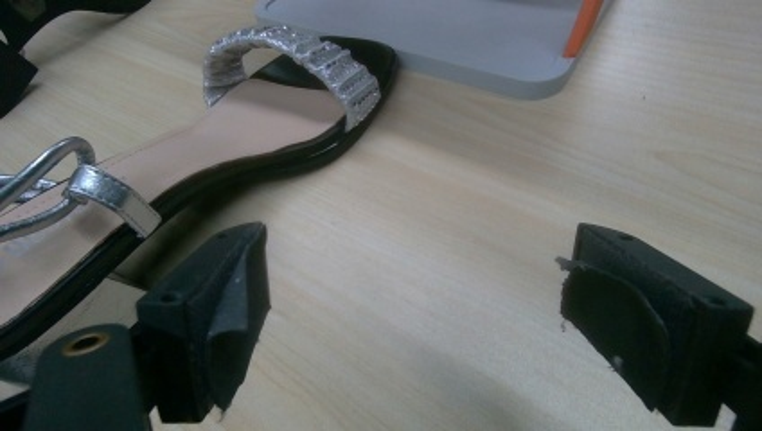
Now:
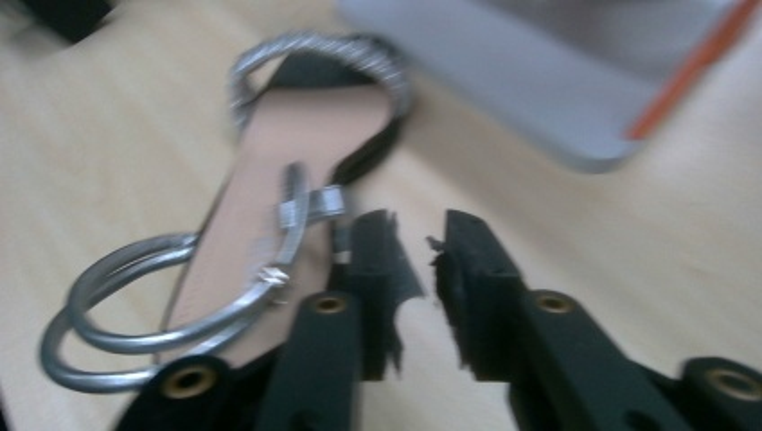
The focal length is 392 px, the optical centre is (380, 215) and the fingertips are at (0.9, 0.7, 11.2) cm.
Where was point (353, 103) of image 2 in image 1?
[309, 105]
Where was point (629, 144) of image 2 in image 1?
[569, 61]
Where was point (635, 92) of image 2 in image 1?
[560, 20]
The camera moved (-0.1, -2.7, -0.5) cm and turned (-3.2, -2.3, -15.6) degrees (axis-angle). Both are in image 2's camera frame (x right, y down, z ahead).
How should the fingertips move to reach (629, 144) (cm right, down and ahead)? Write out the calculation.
Same point in image 1: (569, 61)
Lens distortion: small
With the camera's turn undone = (569, 61) rotated by (3.2, 2.3, 15.6) degrees = (632, 93)
Parallax in y = 93 - 144 = -51 px
Pixels from centre = 93 - 215 = -122 px
Depth = (focal length × move down - pixels from centre × move ahead) / parallax = (392 × (-2.7) - (-122) × (-0.5)) / (-51) = (-1058.4 - 61) / (-51) = -1119.4 / (-51) = 21.9 cm
Right of the camera = (x - centre x) × depth / focal length = (629 - 380) × 21.9 / 392 = 13.9 cm
Down from the camera = (y - centre y) × depth / focal length = (144 - 215) × 21.9 / 392 = -4.0 cm
Offset = (right, down, depth) - fingertips = (13.9, -4.0, 21.9) - (0.9, 0.7, 11.2) = (13.0, -4.7, 10.7) cm
If I closed now, would that point be between the fingertips? no
